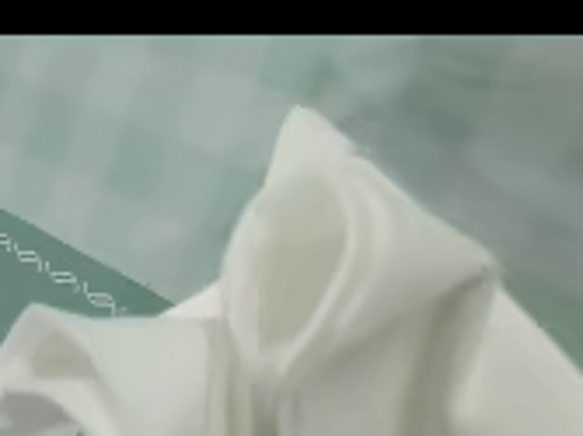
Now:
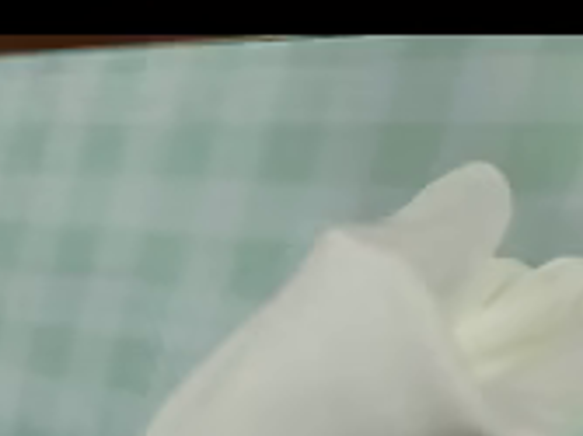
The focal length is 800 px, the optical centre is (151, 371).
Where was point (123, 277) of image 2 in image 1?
out of view
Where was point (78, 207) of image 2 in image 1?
out of view
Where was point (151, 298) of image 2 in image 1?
out of view
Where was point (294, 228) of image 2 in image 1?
out of view
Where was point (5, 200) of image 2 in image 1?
out of view
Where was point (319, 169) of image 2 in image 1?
out of view
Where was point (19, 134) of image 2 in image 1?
out of view
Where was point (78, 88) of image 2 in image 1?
out of view
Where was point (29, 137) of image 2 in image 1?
out of view
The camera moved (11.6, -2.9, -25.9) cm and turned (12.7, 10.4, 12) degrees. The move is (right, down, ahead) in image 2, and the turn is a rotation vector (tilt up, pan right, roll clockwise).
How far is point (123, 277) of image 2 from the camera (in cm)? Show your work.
Same point in image 1: out of view, so can't triangulate
Depth ≈ 58.5 cm
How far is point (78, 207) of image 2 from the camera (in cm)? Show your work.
Same point in image 1: out of view, so can't triangulate
Depth ≈ 61.2 cm
